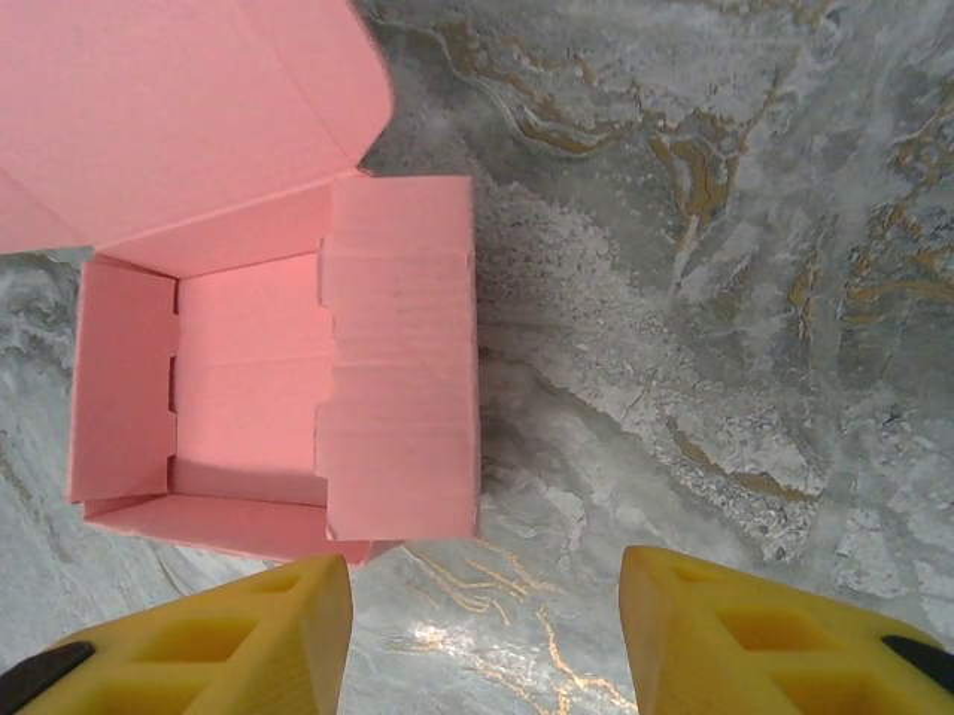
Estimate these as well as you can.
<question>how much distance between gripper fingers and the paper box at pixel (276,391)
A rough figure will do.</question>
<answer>~7 inches.</answer>
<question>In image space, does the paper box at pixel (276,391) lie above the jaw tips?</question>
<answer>Yes.</answer>
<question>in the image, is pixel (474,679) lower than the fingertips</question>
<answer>Yes.</answer>
